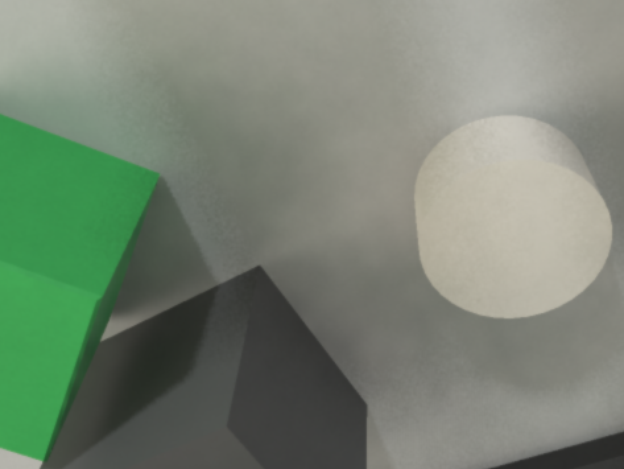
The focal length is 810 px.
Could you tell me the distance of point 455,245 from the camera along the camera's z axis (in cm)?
11.5

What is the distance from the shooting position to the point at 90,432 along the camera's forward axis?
12.5 centimetres

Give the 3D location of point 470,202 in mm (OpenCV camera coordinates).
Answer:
(22, -4, 111)

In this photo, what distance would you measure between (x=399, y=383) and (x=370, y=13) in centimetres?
7.0

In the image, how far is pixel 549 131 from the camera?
0.117 meters

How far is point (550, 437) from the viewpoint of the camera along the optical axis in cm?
15.4

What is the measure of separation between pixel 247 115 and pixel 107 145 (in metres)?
0.023

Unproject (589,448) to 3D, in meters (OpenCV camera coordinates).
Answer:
(0.051, 0.039, 0.151)

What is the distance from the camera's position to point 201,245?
135 mm

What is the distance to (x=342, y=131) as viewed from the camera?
12.2cm

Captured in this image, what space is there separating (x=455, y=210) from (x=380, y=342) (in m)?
0.040

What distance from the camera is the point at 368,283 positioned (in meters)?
0.137

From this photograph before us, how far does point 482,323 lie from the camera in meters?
0.140
